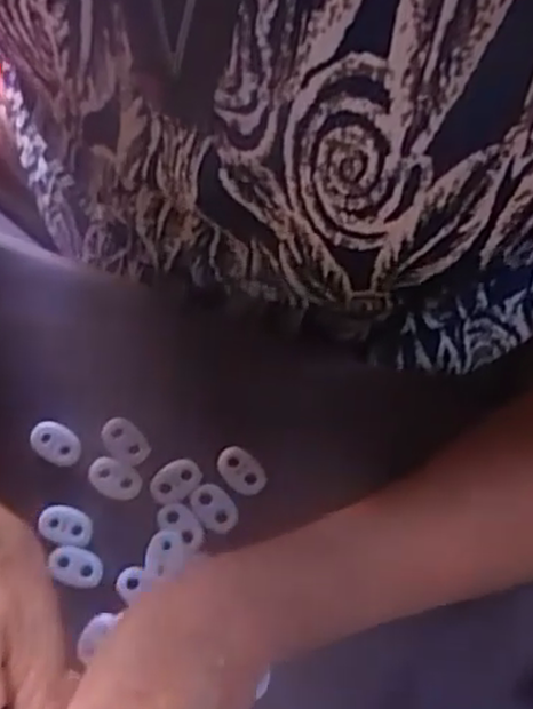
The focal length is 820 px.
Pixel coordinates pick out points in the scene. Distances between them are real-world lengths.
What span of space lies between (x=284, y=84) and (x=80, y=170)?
6.13 inches

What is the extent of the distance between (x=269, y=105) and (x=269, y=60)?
1.3cm

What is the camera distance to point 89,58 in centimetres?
27.8

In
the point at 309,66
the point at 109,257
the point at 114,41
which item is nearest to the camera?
the point at 309,66

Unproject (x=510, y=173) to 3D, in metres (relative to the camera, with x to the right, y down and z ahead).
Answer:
(0.067, -0.049, 0.238)

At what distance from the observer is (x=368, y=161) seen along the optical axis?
24.3 cm

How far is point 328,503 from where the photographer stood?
0.454 m

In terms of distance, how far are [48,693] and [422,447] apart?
0.893 ft

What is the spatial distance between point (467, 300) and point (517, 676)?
0.171 m

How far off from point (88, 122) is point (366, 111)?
12.8cm

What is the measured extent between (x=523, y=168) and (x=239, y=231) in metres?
0.112

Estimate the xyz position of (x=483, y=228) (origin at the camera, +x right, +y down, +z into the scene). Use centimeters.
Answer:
(6.6, -3.7, 26.0)

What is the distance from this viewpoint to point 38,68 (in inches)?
11.75

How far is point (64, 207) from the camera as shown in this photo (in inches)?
16.53

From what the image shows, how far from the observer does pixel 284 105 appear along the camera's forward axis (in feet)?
0.774

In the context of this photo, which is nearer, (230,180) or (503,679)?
(230,180)

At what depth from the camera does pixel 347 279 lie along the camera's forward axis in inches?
12.09

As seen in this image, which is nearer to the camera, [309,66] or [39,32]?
[309,66]

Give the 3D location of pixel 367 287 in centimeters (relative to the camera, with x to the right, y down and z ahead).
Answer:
(3.7, -2.4, 31.3)

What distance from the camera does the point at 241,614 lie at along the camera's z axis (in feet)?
0.806

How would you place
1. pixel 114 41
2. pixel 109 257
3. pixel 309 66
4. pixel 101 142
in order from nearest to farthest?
1. pixel 309 66
2. pixel 114 41
3. pixel 101 142
4. pixel 109 257

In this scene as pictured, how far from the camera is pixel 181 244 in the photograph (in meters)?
0.352
